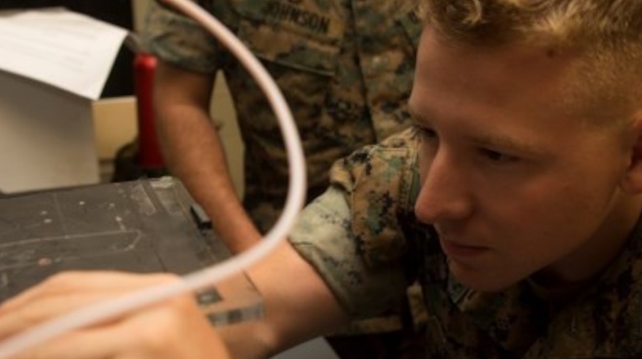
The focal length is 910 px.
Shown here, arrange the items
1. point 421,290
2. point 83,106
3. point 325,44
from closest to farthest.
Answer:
point 421,290 < point 83,106 < point 325,44

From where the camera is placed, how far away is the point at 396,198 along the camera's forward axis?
3.69 ft

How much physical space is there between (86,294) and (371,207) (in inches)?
24.5

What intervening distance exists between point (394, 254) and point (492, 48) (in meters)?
0.37

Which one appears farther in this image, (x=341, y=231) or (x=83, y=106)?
(x=83, y=106)

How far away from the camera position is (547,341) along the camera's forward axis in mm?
1005

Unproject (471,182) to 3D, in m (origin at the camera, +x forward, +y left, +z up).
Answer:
(0.86, -0.14, 0.00)

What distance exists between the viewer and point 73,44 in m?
1.47

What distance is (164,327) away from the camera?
0.50 m

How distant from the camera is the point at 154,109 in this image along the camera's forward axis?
185 cm

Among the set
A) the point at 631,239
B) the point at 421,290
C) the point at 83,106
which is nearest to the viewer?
the point at 631,239

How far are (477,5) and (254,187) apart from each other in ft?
3.76

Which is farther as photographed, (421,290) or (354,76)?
(354,76)

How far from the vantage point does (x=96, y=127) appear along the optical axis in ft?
7.18

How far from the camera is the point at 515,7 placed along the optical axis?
82 cm

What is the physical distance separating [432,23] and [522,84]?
0.12 meters

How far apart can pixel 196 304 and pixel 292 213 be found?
94 mm

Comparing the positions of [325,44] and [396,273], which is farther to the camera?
[325,44]

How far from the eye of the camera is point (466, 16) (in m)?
0.83

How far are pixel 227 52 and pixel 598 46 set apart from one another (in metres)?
1.03

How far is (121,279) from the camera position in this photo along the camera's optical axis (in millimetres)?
552

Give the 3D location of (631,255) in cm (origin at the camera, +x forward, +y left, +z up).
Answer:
(98, -34, -8)

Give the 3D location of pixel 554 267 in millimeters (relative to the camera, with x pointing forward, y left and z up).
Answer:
(1037, -269, -101)
